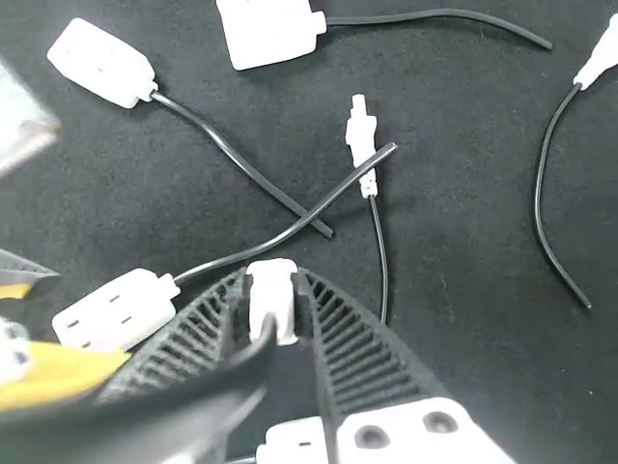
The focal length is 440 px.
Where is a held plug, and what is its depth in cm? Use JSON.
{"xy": [272, 307], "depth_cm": 12.1}
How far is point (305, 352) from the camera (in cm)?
21.3
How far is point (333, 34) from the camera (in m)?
0.255
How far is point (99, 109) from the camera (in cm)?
25.4
